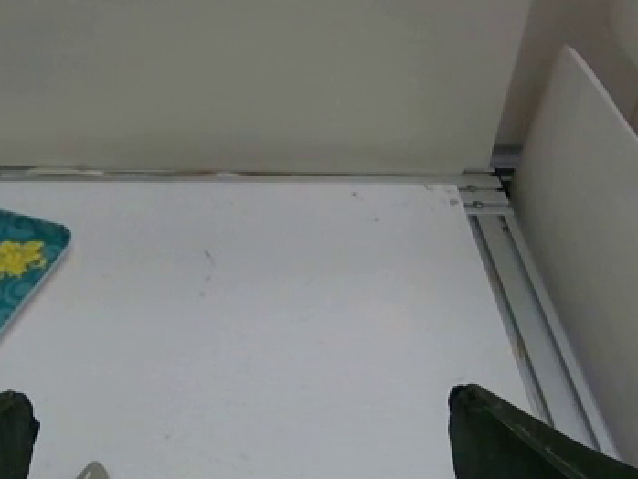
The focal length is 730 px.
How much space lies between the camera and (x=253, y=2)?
68.3 cm

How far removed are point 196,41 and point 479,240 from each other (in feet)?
1.107

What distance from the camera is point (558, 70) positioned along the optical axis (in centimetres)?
75.0

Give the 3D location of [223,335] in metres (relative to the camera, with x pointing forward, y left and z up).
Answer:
(0.600, 0.080, -0.081)

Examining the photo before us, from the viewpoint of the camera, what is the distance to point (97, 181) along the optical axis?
2.474 feet

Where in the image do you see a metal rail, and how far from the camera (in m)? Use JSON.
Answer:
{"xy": [521, 306], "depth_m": 0.668}

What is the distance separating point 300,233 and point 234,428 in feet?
0.783

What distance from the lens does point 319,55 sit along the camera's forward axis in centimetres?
72.3

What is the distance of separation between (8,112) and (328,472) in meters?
0.495

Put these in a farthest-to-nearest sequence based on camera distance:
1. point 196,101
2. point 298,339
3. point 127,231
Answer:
point 196,101
point 127,231
point 298,339

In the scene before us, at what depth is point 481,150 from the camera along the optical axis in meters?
0.813

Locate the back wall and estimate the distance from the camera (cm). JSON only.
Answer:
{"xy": [136, 13], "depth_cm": 67.9}

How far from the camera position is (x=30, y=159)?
30.25 inches

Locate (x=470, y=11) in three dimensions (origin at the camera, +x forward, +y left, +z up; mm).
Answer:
(711, -141, 212)

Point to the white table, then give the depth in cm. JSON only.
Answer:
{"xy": [280, 340], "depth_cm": 60.0}

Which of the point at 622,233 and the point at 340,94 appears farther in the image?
the point at 340,94

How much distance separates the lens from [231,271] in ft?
2.172

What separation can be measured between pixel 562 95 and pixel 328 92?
22.9 cm

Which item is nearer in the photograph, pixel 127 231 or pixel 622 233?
pixel 622 233

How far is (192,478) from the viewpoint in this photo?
0.494 m
